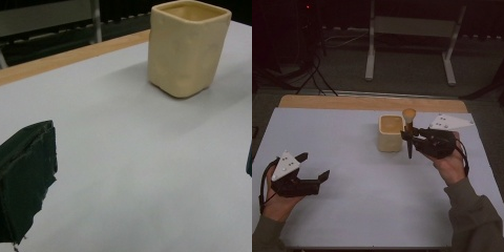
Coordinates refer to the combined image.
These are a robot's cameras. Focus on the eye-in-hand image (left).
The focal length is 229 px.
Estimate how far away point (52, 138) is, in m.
0.091
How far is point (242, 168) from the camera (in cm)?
24.3
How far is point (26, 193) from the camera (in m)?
0.072
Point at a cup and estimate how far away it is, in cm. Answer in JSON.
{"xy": [187, 47], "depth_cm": 27.6}
